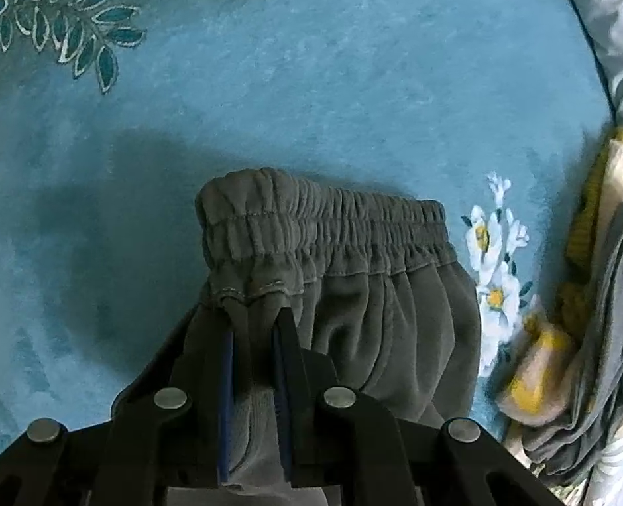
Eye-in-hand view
What's the camera-distance offset of point (x=534, y=218) beyond point (x=97, y=81)?
Answer: approximately 0.191 metres
Q: distance between point (x=534, y=218) and point (x=498, y=287)?
Answer: approximately 0.090 metres
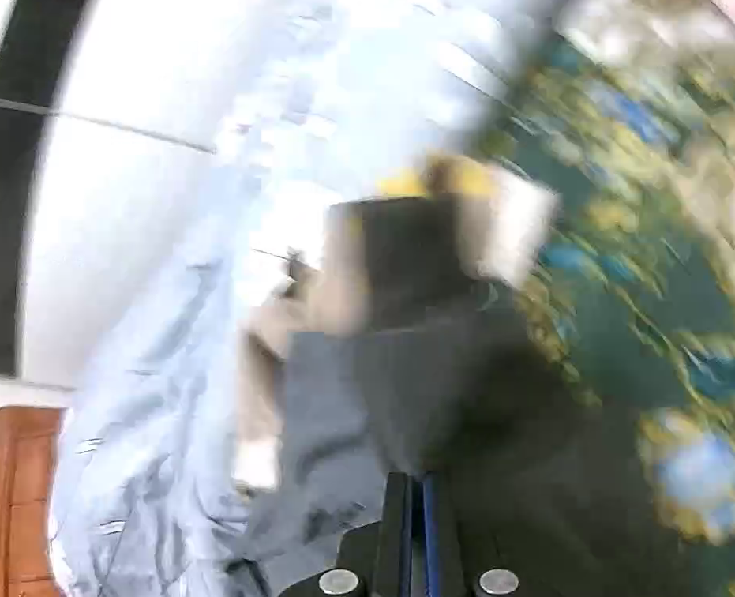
What's the camera-distance offset of point (x=123, y=204) beyond point (x=181, y=442)?
Answer: approximately 0.743 metres
Q: distance between point (x=161, y=27) and point (x=181, y=442)?
Answer: approximately 1.283 metres
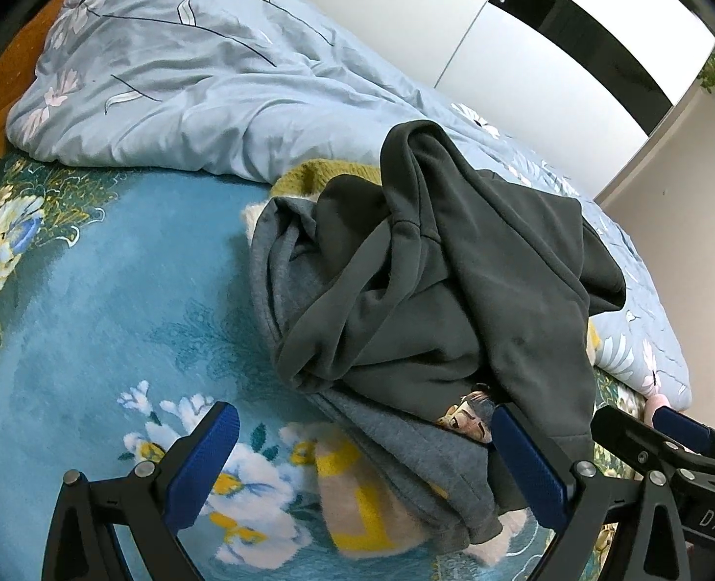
What's the camera-distance offset of point (x=278, y=387) beyond point (x=526, y=350)?
Answer: approximately 0.079 metres
Q: distance between point (x=241, y=329) and point (x=448, y=280)?
Answer: approximately 0.209 metres
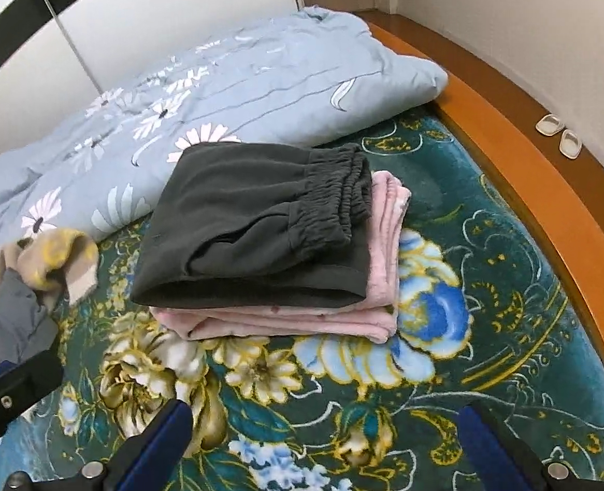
What's the camera-distance offset of point (x=146, y=196) beyond point (x=308, y=281)?
Answer: approximately 0.239 metres
Q: distance between point (x=146, y=196) and point (x=477, y=260)?
Answer: approximately 0.525 metres
